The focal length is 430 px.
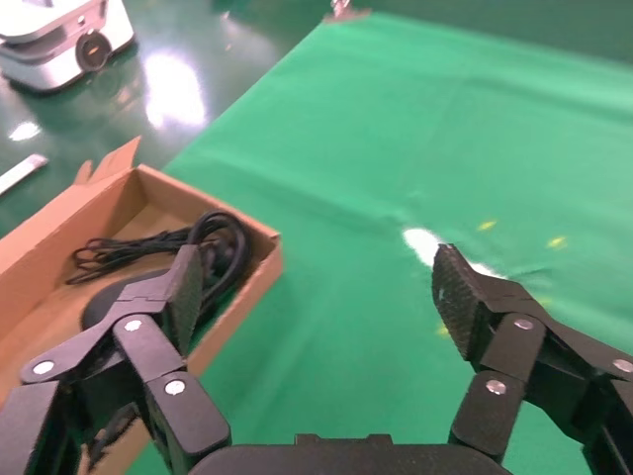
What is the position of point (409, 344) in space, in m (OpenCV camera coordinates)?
(0.076, 0.088, 0.358)

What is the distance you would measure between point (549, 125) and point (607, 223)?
14.5 cm

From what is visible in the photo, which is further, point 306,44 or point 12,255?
point 306,44

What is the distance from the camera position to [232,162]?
0.49m

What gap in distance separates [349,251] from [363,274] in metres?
0.03

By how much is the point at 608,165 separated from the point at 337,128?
0.967 feet

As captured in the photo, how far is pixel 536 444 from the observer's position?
0.31 meters

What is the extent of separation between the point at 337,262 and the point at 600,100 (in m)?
0.40

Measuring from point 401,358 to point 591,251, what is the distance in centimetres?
21.2

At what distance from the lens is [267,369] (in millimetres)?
346

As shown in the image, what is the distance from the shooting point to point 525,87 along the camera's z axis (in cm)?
55.8

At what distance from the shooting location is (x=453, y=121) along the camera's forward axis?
52.3cm

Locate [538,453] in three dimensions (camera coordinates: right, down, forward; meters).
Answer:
(0.156, 0.152, 0.307)

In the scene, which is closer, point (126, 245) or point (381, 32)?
point (126, 245)

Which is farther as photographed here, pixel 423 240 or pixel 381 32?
pixel 381 32

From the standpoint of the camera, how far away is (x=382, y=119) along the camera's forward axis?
1.732 ft

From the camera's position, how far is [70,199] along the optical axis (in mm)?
405

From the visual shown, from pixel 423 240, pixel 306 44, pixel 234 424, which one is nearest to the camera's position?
pixel 234 424

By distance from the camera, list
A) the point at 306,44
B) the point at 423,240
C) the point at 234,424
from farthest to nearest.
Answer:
1. the point at 306,44
2. the point at 423,240
3. the point at 234,424

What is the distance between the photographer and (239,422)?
1.055 feet

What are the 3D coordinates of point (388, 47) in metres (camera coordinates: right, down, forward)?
(0.102, -0.273, 0.625)

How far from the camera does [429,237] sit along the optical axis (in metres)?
0.42

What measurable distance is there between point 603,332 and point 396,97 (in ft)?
1.13
